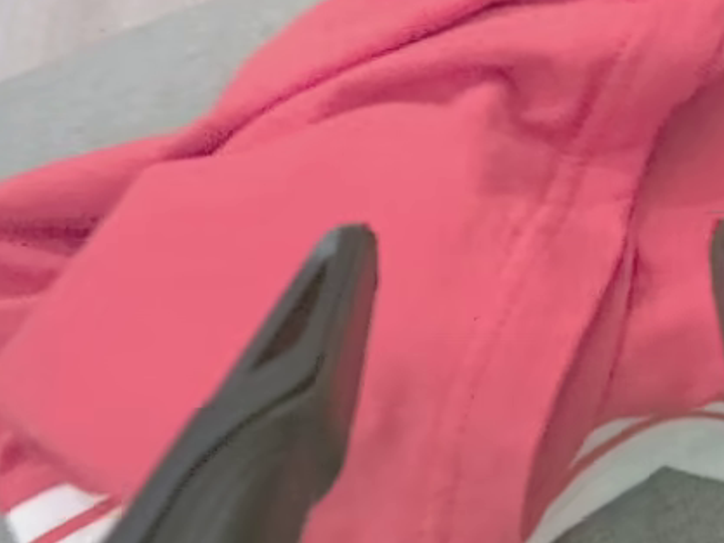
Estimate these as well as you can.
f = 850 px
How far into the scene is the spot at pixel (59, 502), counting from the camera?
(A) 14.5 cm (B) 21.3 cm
B
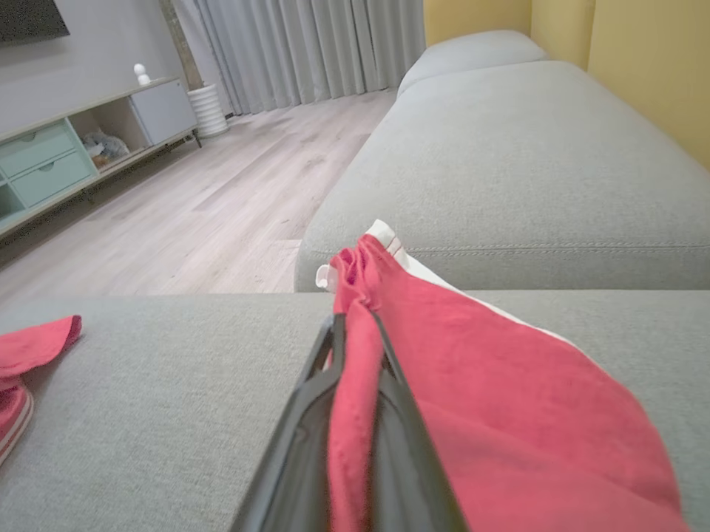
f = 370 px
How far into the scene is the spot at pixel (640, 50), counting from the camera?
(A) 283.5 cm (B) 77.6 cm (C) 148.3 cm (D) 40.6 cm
B
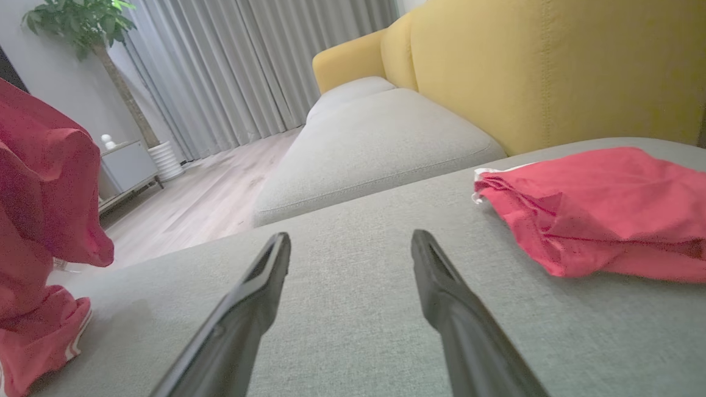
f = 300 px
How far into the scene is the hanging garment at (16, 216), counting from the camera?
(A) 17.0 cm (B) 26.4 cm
B
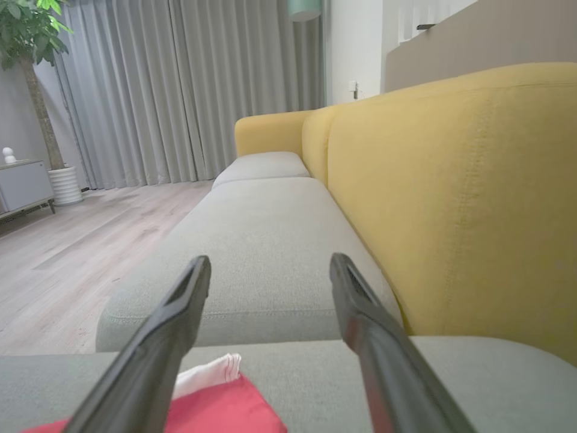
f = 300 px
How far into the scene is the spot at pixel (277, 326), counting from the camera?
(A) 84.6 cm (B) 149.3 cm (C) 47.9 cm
C
